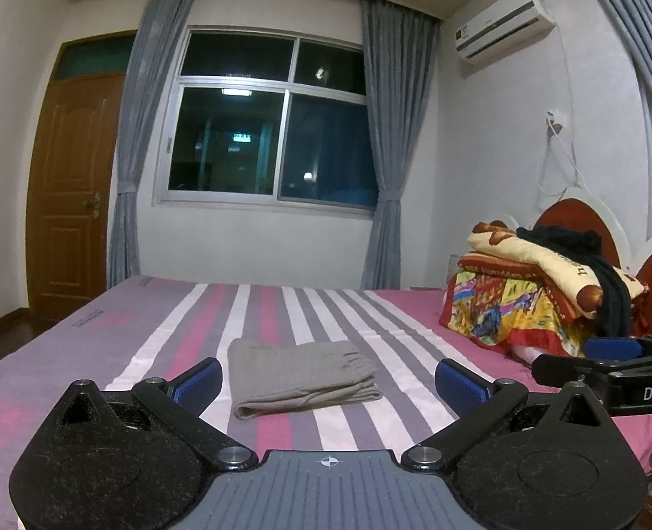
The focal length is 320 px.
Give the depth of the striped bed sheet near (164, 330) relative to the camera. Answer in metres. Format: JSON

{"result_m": 0.85}

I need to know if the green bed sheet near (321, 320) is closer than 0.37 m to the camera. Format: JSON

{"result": null}

